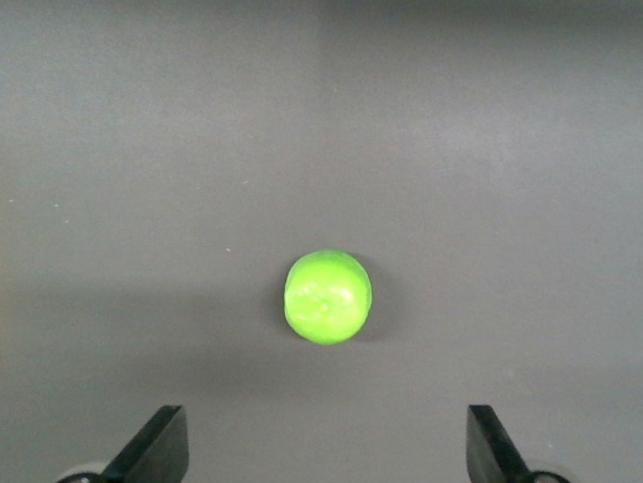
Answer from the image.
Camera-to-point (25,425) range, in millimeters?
Close to 487 mm.
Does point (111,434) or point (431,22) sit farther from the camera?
Point (111,434), I'd say.
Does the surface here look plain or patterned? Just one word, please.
Plain
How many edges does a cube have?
A cube has twelve edges.
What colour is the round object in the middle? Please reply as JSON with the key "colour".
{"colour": "green"}
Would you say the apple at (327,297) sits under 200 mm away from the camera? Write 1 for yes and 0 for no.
0
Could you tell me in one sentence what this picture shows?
A shiny, bright green, rounded object that looks like an apple sits on a plain grey surface, with two dark gripper fingers at the bottom edge.
